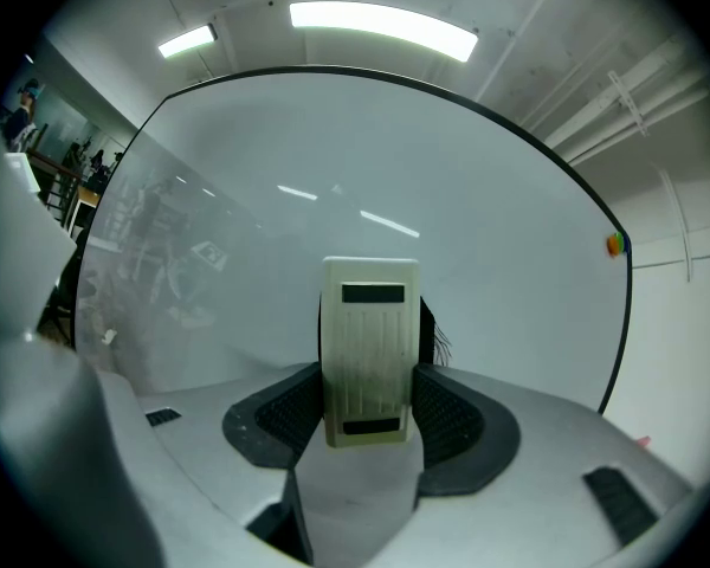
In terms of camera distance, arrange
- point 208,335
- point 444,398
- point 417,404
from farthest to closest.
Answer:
point 208,335, point 417,404, point 444,398

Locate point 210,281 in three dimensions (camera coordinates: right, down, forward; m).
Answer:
(-0.130, -0.002, 0.138)

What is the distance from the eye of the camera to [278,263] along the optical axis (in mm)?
139

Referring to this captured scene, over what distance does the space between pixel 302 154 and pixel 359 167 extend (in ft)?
0.189

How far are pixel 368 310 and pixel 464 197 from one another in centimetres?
14.4

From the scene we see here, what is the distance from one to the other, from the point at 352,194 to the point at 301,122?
0.372 feet

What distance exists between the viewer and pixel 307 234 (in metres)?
0.141

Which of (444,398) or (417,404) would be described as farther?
(417,404)

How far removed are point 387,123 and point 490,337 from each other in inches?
9.30

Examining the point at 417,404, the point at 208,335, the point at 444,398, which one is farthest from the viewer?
the point at 208,335

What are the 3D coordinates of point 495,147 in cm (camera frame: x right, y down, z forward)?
(16.8, -16.6, 14.7)

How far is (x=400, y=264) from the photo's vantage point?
0.095 metres

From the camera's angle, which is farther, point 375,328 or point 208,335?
point 208,335

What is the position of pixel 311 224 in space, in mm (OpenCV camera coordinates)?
(-36, -49, 141)

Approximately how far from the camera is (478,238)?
13.9 centimetres

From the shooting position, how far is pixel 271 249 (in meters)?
0.140

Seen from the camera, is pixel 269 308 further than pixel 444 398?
Yes

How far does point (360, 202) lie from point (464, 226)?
0.312 ft

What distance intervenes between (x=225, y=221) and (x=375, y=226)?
0.138 m

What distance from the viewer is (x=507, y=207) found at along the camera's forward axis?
0.141 meters

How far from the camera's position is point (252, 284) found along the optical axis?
137 millimetres

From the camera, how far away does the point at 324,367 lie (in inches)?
3.62

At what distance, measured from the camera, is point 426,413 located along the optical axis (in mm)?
77
